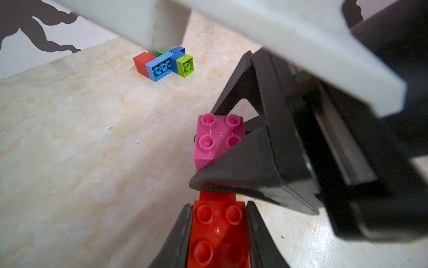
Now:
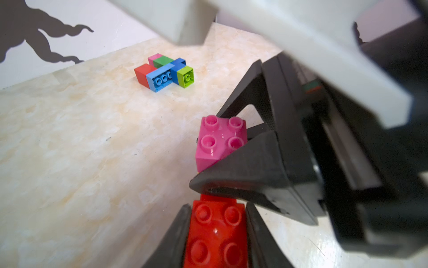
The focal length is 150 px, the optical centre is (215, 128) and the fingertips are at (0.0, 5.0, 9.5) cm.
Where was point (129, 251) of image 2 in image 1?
[137, 233]
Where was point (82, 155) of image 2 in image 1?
[86, 144]
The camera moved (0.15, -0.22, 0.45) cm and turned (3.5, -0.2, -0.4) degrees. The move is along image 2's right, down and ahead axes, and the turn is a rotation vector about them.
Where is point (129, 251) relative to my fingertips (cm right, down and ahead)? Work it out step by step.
Match in image 1: (137, 233)
Lens distortion: small
Corrected for the turn = (137, 233) rotated by (-3.5, 0.2, 0.4) degrees = (133, 246)
Shift in y = 246 - 251 = -5 px, too small to triangulate
Estimated depth: about 14.9 cm
Right of the camera: about -8.6 cm
Down from the camera: about 11.4 cm
From the fingertips = (right, down, depth) - fingertips = (-8.6, 11.4, 14.9) - (0.0, 5.0, 9.5) = (-8.6, 6.4, 5.4) cm
Between the fingers? no
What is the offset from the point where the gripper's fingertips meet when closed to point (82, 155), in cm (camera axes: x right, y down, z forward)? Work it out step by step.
Match in image 1: (86, 144)
Lens distortion: small
Corrected for the turn = (86, 144) rotated by (-3.5, 0.2, 0.4) degrees = (86, 152)
Shift in x = 86 - 82 = 4 px, too small to triangulate
Estimated depth: about 21.6 cm
Right of the camera: about -19.3 cm
Down from the camera: about 3.6 cm
From the fingertips = (right, down, depth) - fingertips = (-19.3, 3.6, 21.6) - (0.0, 5.0, 9.5) = (-19.3, -1.4, 12.1) cm
Between the fingers? no
